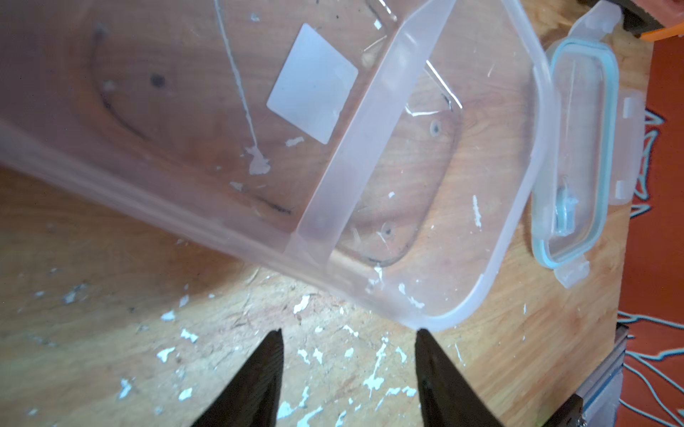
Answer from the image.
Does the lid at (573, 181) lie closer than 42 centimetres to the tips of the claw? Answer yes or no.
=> Yes
